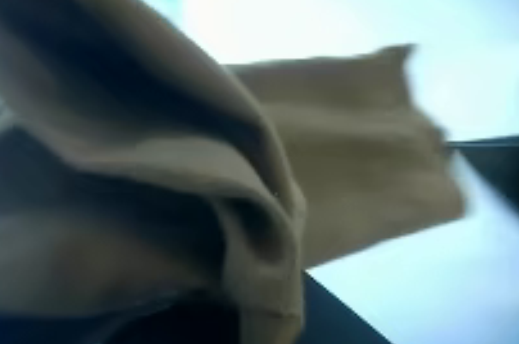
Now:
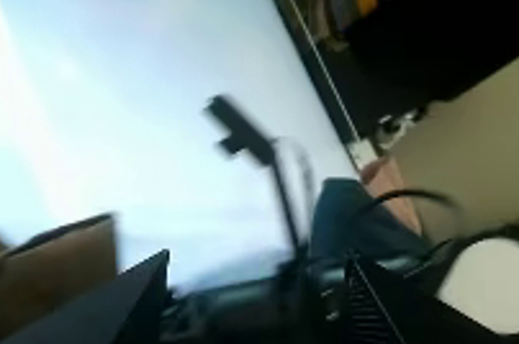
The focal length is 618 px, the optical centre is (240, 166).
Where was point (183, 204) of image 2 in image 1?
[463, 53]
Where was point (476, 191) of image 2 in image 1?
out of view
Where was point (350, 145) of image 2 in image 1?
out of view
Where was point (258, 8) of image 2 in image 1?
out of view
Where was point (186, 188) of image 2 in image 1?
[465, 42]
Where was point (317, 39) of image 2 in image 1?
out of view
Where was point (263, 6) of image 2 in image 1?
out of view
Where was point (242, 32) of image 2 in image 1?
out of view
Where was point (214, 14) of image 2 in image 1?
out of view
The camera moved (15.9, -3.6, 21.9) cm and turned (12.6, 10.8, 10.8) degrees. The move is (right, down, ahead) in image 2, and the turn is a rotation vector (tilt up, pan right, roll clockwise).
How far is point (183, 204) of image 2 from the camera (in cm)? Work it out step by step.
Match in image 1: (463, 53)
Lens distortion: small
With the camera's turn undone = (463, 53) rotated by (-12.6, -10.8, -10.8) degrees = (325, 165)
Disparity in x = 325 - 183 = 142 px
Pixels from centre = 325 - 240 = 85 px
Depth = (focal length * move right - pixels from centre * move ahead) / disparity = (618 * 15.9 - 85 * 21.9) / 142 = (9826.2 - 1861.5) / 142 = 7964.7 / 142 = 56.1 cm
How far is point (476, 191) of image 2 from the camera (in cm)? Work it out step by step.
Match in image 1: out of view, so can't triangulate
Depth ≈ 238.6 cm
